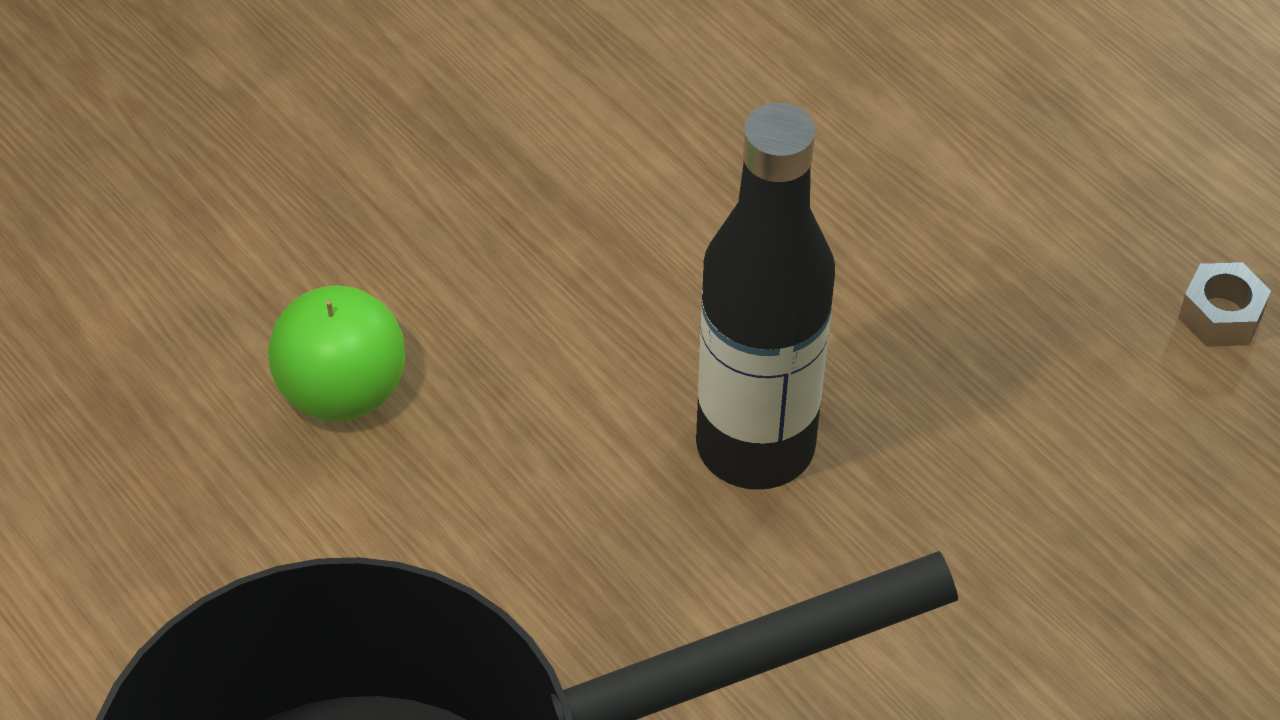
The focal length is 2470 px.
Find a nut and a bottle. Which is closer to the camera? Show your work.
Nut: pixel (1231, 289), depth: about 128.1 cm
Bottle: pixel (765, 313), depth: about 110.4 cm
Depths: 110.4 < 128.1
Closer: bottle
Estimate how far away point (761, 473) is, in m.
1.205
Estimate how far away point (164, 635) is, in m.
1.034
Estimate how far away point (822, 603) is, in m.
1.020
